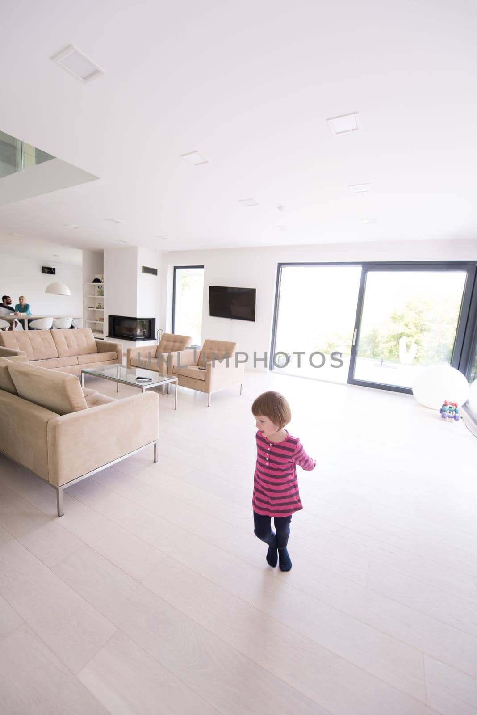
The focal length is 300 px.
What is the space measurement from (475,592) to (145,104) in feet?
11.6

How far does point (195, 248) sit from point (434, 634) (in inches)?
298

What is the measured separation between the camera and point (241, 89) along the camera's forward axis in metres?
1.79

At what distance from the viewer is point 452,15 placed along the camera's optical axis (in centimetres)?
128

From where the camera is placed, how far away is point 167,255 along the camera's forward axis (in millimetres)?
8180

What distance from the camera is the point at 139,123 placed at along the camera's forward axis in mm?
2213

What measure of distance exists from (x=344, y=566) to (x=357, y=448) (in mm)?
1747

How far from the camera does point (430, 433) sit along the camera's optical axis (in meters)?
3.88

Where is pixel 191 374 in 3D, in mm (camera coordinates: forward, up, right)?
(4465, -257, -703)

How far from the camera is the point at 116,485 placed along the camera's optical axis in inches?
93.0

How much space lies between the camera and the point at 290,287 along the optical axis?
22.4 ft

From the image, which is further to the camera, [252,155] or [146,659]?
[252,155]

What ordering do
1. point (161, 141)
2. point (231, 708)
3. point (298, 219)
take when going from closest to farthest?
point (231, 708) < point (161, 141) < point (298, 219)

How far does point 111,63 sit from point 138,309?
643 centimetres

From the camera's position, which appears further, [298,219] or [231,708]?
[298,219]

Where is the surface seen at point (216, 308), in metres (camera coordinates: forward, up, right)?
(7.29, 1.20, -0.54)

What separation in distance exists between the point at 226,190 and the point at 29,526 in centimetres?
351

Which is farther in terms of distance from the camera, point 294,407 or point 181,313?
point 181,313

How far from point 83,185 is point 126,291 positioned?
4.47 metres

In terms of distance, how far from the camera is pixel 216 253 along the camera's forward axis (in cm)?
730

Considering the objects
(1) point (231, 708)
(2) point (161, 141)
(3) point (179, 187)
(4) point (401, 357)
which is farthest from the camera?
(4) point (401, 357)

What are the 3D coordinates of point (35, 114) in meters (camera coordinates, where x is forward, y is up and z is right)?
(2.23, 1.81, -1.51)

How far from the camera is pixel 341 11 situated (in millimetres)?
1291
